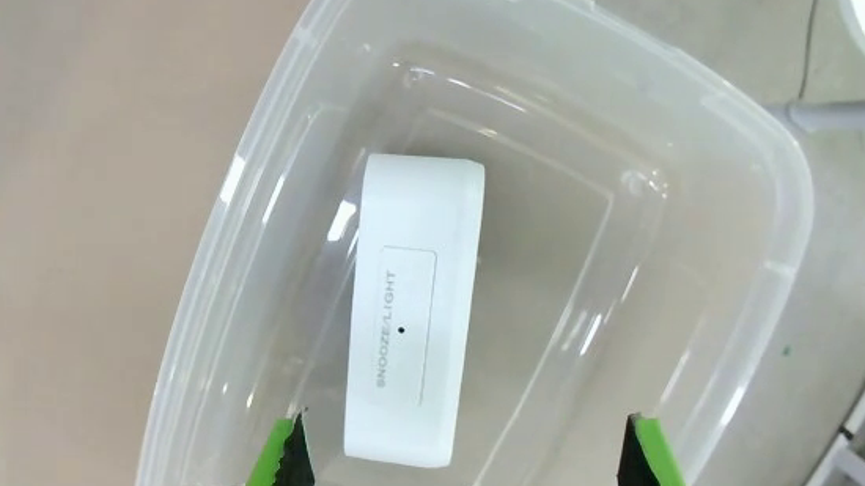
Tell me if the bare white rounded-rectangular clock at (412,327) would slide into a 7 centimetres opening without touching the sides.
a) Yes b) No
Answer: a
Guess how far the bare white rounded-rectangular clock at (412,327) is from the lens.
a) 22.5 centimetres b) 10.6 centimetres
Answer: a
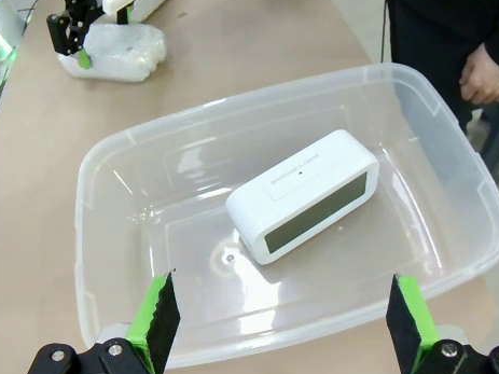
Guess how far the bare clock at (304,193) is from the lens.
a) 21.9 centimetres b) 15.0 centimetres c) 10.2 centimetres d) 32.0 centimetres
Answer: d
